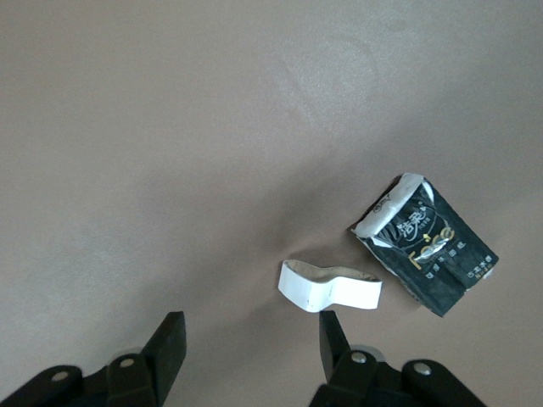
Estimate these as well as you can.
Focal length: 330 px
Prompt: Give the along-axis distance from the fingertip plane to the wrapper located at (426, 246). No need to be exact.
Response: approximately 1 in

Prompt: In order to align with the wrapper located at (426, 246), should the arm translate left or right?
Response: right

